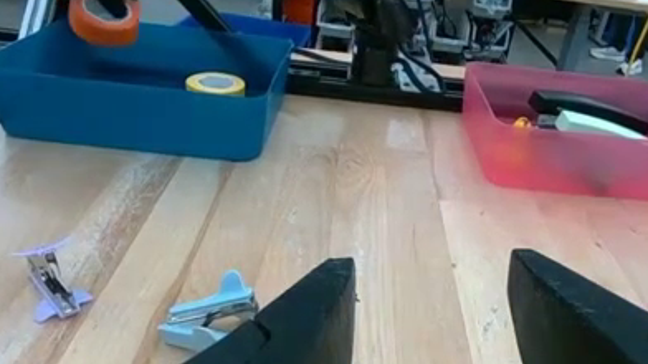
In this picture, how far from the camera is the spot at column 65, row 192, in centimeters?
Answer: 45.1 centimeters
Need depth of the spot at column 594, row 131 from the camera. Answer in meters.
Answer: 0.518 meters
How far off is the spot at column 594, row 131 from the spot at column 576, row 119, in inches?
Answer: 0.9 inches
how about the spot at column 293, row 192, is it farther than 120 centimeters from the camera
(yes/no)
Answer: no
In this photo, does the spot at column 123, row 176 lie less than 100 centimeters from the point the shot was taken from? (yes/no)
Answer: yes
